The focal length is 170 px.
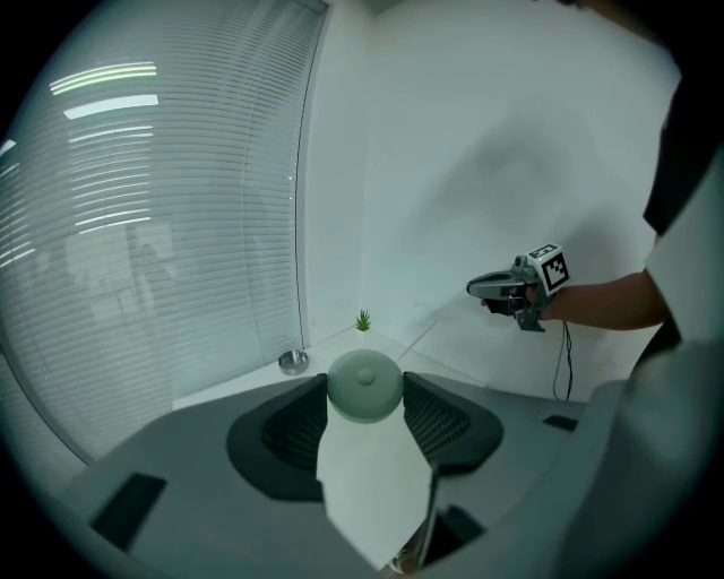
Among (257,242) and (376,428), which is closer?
(376,428)

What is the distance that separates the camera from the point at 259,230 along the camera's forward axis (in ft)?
1.459

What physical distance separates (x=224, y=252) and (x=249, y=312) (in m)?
0.198

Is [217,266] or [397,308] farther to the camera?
[397,308]

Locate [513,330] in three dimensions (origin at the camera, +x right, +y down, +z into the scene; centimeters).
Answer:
(44.3, 12.7, 39.3)

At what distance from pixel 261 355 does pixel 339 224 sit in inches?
22.39

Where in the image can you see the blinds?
[171,205]

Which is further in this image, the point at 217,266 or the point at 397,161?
the point at 397,161

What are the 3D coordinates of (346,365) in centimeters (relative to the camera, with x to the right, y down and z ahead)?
(-0.9, 5.0, 10.2)

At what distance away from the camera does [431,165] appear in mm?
459

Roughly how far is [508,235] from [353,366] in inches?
20.37

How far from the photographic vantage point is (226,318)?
42.8 cm

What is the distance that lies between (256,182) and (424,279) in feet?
1.980

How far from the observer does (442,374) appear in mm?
514

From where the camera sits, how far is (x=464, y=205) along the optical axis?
1.403 feet

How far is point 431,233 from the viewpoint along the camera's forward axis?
1.689 feet

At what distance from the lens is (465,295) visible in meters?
0.477

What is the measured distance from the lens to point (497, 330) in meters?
0.425
